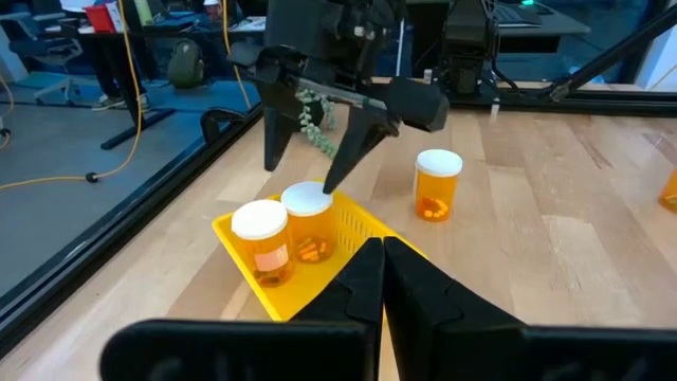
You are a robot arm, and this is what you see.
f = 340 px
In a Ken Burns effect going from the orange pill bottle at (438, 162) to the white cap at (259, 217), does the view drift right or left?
Left.
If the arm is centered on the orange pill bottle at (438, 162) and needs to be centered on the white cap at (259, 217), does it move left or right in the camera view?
Left.
